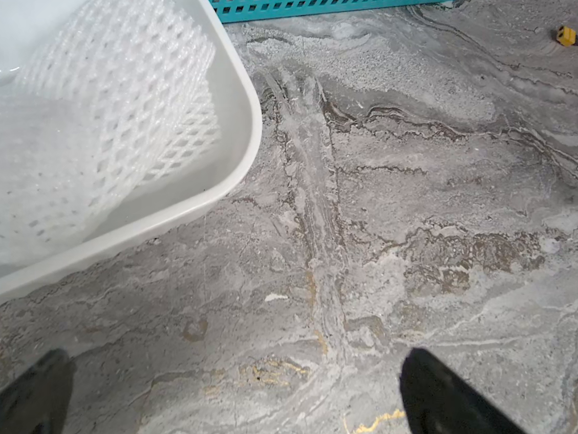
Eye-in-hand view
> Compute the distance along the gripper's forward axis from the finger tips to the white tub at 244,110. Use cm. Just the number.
11.5
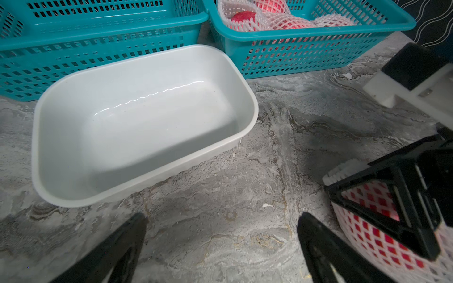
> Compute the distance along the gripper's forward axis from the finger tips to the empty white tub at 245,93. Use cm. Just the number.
16.1
